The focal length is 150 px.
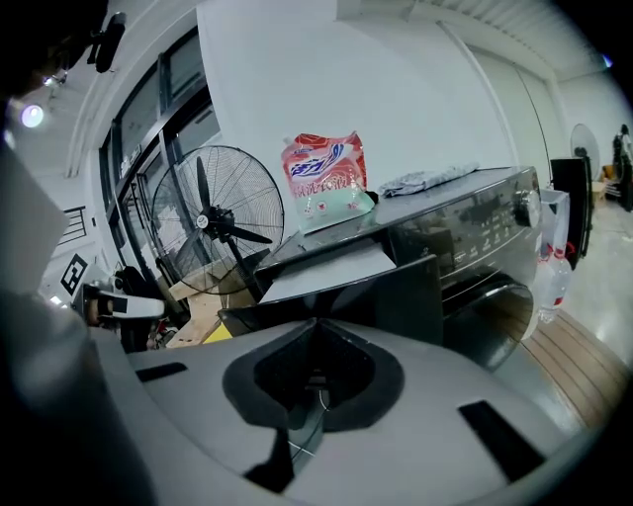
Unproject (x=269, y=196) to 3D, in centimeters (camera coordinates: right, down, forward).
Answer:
(-24.7, -27.2, 71.3)

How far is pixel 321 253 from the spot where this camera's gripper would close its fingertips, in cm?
10.1

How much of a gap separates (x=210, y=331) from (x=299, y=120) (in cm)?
148.1

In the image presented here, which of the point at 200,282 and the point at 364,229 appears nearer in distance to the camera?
the point at 364,229

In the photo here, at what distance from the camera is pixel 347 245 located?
18.9cm

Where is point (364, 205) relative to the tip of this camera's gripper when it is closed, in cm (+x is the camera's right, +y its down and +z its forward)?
(10.0, -14.3, 18.1)

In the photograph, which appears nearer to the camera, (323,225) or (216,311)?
(323,225)

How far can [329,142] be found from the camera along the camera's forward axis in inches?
13.85

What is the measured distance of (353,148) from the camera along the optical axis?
29.0 cm

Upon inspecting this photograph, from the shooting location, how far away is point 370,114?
70.7cm

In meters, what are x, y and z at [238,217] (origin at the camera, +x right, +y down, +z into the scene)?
(-0.442, -0.177, 0.765)

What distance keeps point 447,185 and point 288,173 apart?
36.8cm

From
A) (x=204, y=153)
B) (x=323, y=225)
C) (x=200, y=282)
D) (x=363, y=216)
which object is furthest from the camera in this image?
(x=200, y=282)

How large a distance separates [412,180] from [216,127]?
73.48 inches

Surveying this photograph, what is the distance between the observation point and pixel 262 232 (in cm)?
76.5

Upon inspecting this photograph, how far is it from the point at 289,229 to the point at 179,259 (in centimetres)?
67.4

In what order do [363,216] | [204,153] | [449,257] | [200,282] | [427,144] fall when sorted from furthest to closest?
[200,282] > [427,144] > [204,153] > [363,216] > [449,257]

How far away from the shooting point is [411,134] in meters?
0.72

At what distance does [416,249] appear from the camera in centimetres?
16.8

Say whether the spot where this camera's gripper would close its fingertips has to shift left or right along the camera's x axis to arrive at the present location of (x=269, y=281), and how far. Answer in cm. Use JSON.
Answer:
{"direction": "left", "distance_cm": 7.2}

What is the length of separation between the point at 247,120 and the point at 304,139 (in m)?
0.83

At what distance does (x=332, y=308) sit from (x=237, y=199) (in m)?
0.83

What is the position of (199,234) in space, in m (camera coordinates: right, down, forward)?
(-0.616, -0.077, 0.652)

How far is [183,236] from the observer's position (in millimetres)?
1388

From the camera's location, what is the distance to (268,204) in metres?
0.73

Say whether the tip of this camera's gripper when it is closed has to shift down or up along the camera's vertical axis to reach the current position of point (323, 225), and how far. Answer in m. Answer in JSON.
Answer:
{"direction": "up", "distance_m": 0.103}
